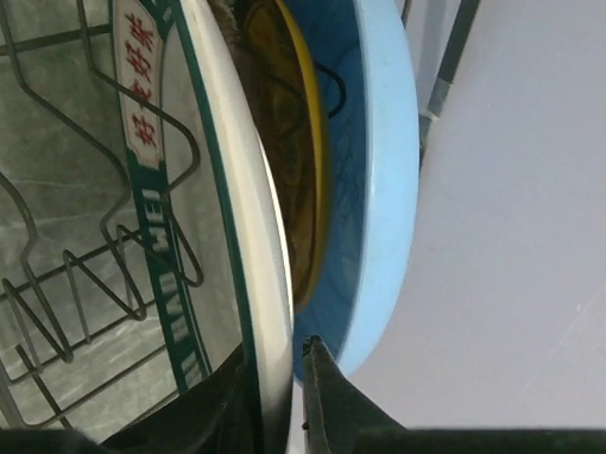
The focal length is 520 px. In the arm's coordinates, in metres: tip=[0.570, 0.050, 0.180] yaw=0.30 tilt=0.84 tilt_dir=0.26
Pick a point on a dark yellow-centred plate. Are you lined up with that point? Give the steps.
Dark yellow-centred plate: at (298, 155)
Where the gripper would land if lowered vertically: (1, 124)
Offset right in the image ≈ 0.057 m
Offset up in the image ≈ 0.012 m (measured parallel to the ground, though from here the point appears below the landing spot)
Image right, in the arm's axes = (cos(yaw), sin(yaw)) = (cos(0.30), sin(0.30)) = (0.955, 0.296)
Image up, in the arm's axes = (-sin(yaw), cos(yaw)) = (-0.296, 0.955)
Move = offset right × image right + offset up × image up = 0.057 × (0.955, 0.296) + 0.012 × (-0.296, 0.955) = (0.051, 0.028) m
Target = tip + move = (0.570, 0.050) + (0.051, 0.028) = (0.621, 0.078) m
Distance to move = √(0.051² + 0.028²) = 0.058 m
Lined up (within 0.02 m)? 0.058 ≥ 0.02, so no
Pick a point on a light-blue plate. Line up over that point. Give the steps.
Light-blue plate: at (378, 178)
Where the gripper would land if lowered vertically: (1, 124)
Offset right in the image ≈ 0.051 m
Offset up in the image ≈ 0.026 m (measured parallel to the ground, though from here the point appears below the landing spot)
Image right, in the arm's axes = (cos(yaw), sin(yaw)) = (cos(0.30), sin(0.30)) = (0.955, 0.296)
Image up, in the arm's axes = (-sin(yaw), cos(yaw)) = (-0.296, 0.955)
Move = offset right × image right + offset up × image up = 0.051 × (0.955, 0.296) + 0.026 × (-0.296, 0.955) = (0.041, 0.040) m
Target = tip + move = (0.570, 0.050) + (0.041, 0.040) = (0.611, 0.090) m
Distance to move = √(0.041² + 0.040²) = 0.057 m
Already lined up (within 0.02 m)? 0.057 ≥ 0.02, so no
